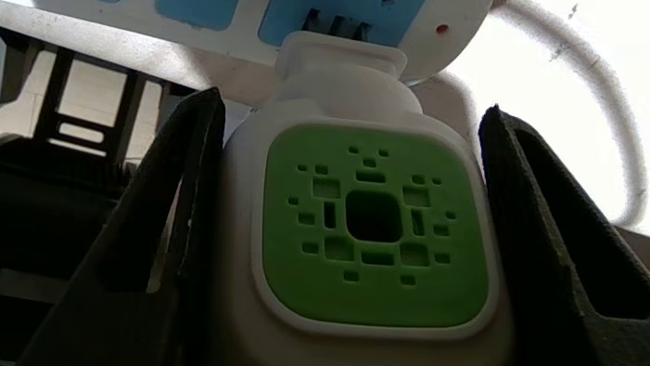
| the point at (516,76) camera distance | 8.0 in |
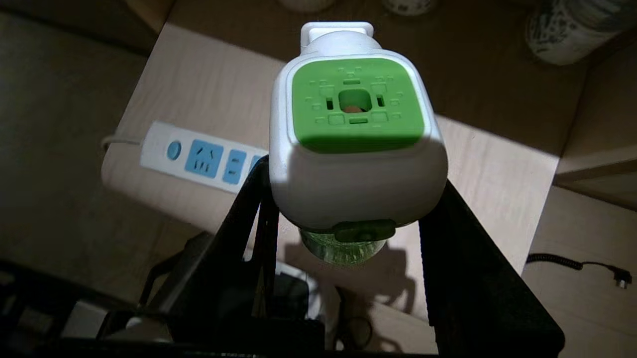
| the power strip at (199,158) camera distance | 13.9 in |
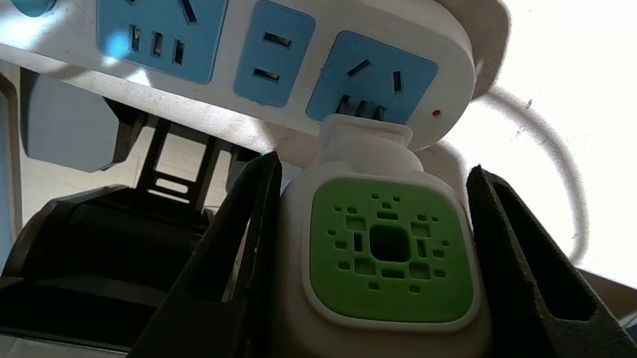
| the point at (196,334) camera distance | 2.7 in |
